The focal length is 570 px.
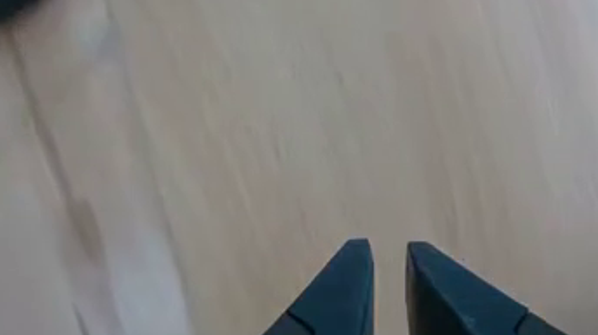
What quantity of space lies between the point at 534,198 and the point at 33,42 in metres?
0.296

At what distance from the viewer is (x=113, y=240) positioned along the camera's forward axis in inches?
12.05

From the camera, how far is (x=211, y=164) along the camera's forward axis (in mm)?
316

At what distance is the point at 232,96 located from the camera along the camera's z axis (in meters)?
0.322

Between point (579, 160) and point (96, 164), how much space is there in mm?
281

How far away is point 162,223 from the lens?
1.015ft

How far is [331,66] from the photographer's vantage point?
32.9cm

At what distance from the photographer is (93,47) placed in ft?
1.045

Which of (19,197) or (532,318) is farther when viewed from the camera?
(19,197)

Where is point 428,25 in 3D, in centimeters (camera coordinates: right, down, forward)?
(7.9, -8.6, 33.8)

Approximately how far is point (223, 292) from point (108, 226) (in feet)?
0.228

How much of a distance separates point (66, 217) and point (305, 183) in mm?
126

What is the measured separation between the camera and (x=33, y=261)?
11.87 inches

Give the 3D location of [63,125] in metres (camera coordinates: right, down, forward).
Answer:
(-0.124, -0.022, 0.312)

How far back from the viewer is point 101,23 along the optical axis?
1.053ft

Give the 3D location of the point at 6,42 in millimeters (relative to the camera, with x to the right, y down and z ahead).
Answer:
(-155, -67, 315)

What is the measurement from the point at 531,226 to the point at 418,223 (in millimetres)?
70

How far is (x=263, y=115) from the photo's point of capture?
0.322m

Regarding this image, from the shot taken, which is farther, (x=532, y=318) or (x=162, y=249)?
(x=162, y=249)

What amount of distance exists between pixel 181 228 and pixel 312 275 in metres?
0.075

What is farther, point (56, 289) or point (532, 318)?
point (56, 289)
